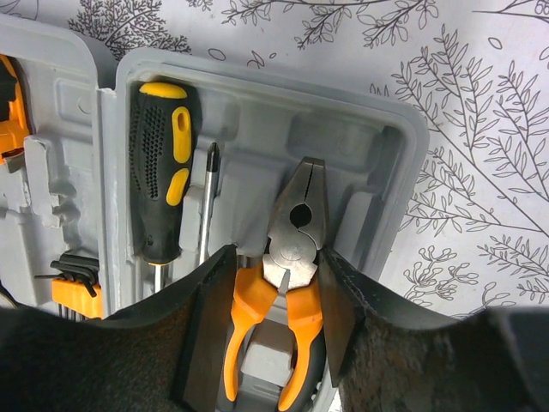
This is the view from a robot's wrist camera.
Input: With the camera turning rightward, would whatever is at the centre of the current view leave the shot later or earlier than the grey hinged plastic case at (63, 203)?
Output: Later
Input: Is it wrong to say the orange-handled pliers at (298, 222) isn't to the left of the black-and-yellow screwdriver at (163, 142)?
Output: No
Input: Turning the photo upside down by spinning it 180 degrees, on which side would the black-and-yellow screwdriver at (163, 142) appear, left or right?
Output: Right
